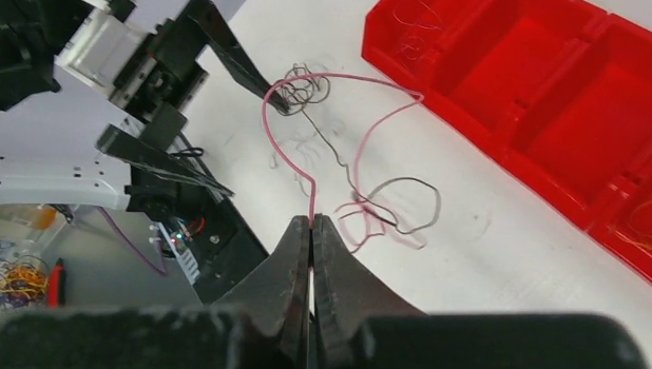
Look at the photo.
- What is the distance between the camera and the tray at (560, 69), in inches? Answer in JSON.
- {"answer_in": 18.0}
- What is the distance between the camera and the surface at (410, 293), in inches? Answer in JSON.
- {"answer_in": 21.5}
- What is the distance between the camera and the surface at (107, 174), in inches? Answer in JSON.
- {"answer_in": 24.4}
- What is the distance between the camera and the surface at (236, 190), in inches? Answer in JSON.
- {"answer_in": 28.5}
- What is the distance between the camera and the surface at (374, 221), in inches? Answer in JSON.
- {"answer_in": 23.5}
